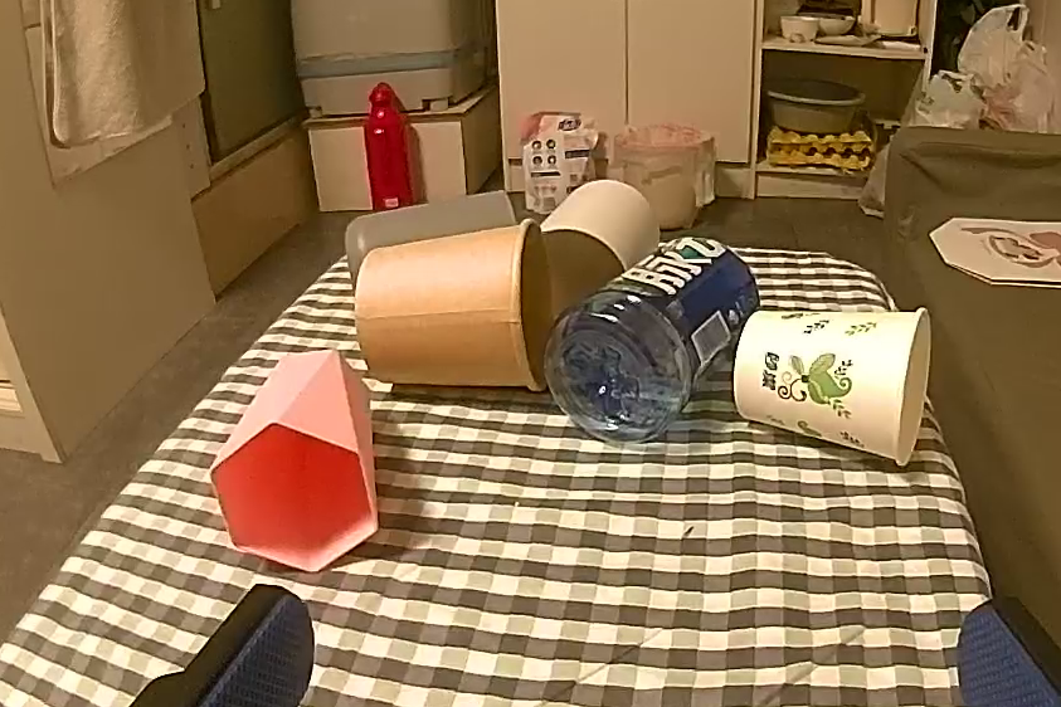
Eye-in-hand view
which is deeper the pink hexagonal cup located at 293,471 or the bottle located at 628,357 the bottle
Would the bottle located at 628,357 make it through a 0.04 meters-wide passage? no
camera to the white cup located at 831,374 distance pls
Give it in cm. about 32.8 centimeters
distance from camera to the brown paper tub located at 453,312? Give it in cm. about 35.9 centimeters
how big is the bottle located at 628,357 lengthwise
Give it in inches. about 4.7 inches
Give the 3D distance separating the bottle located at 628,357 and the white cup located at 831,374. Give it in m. about 0.090 meters
